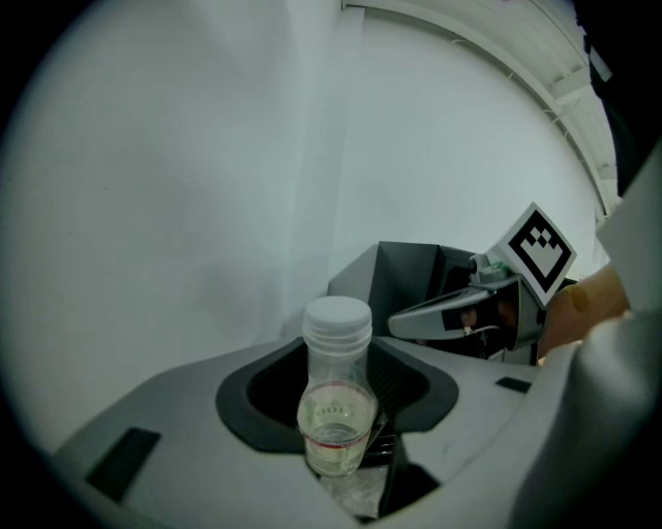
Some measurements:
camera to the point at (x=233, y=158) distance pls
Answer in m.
~0.192 metres

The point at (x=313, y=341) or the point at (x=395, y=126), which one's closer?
the point at (x=313, y=341)

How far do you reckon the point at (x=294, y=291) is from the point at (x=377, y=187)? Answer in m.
~0.496 metres

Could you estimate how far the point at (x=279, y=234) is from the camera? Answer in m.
~0.437 metres

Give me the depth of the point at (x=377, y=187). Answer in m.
~0.543 metres

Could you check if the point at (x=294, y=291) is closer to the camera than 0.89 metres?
yes

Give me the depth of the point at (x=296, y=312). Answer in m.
~0.561 metres

